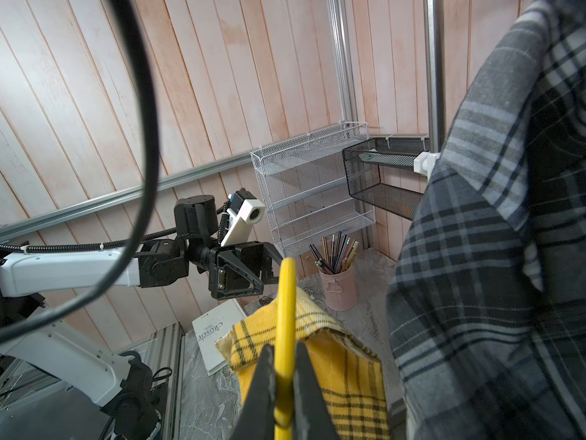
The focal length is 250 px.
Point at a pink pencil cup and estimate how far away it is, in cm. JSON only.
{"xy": [339, 285], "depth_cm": 67.0}
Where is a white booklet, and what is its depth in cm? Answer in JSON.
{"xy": [212, 326], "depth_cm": 75.5}
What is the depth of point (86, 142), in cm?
63.9
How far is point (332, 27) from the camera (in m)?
0.752
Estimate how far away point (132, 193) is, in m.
0.676
